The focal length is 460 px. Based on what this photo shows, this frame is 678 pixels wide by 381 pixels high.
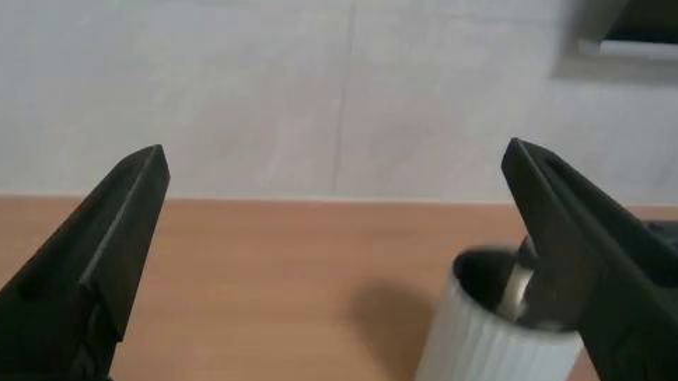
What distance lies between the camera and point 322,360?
1.932 feet

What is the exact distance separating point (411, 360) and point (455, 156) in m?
0.530

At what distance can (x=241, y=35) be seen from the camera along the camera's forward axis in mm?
805

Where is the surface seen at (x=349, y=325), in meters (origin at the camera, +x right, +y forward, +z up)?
(0.014, 0.649, -0.189)

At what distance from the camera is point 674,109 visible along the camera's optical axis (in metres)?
1.065

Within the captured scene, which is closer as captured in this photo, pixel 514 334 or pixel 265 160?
pixel 514 334

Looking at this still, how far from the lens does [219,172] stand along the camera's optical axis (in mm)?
936

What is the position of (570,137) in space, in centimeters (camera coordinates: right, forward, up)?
(51.3, 104.8, 11.8)

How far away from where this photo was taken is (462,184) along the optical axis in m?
1.058

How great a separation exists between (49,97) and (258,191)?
43.6 centimetres

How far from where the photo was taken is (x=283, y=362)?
579 millimetres

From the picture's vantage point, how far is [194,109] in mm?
858

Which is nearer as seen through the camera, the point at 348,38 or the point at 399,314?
the point at 399,314

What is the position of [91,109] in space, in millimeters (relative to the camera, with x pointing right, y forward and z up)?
(-466, 822, 152)

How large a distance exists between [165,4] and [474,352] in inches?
27.83

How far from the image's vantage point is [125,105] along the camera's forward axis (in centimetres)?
82.9

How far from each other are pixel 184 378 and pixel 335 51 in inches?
23.84

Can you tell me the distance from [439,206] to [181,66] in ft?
1.961

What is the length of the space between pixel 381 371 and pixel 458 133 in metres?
0.569

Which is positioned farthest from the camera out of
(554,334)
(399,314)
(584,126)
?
(584,126)

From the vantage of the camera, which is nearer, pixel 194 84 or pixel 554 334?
pixel 554 334

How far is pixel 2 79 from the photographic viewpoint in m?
0.765

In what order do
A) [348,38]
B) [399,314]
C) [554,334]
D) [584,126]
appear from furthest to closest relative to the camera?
[584,126], [348,38], [399,314], [554,334]
